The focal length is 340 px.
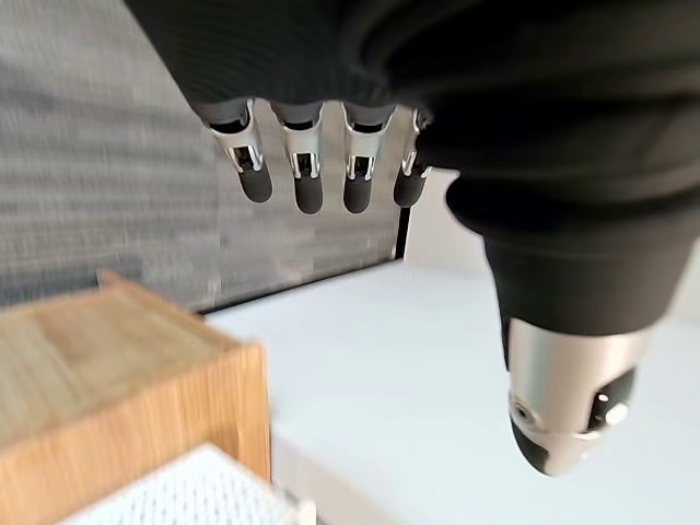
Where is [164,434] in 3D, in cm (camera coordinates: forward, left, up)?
(33.4, 18.7, -14.8)

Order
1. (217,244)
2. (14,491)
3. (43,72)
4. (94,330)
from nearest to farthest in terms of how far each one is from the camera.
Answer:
1. (14,491)
2. (94,330)
3. (43,72)
4. (217,244)

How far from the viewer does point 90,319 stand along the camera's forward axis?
479 millimetres

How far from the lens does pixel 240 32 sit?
0.060m

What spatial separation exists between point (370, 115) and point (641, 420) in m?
0.616

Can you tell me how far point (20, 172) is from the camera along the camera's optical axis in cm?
55.2

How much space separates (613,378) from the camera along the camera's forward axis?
64 millimetres

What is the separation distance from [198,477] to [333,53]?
0.387 metres

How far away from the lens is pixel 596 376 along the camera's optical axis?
0.211ft

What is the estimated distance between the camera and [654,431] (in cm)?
47.7

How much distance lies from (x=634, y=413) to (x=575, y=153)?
0.647 m

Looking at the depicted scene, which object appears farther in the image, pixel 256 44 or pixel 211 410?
pixel 211 410

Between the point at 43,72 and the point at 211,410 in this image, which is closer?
the point at 211,410

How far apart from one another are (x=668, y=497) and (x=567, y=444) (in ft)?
1.491

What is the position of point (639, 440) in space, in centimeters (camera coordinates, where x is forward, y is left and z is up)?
(45.8, -37.7, -21.1)

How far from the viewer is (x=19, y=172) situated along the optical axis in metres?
0.551

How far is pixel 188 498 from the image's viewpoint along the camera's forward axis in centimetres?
31.0

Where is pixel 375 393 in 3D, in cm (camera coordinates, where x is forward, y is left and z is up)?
(54.9, -2.9, -17.8)

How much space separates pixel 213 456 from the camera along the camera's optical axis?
1.183ft

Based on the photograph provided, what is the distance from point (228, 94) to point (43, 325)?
55.3 centimetres

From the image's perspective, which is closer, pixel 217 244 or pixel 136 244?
pixel 136 244

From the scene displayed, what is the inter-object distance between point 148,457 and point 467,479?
1.094ft

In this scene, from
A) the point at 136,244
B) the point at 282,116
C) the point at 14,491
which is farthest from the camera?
the point at 136,244
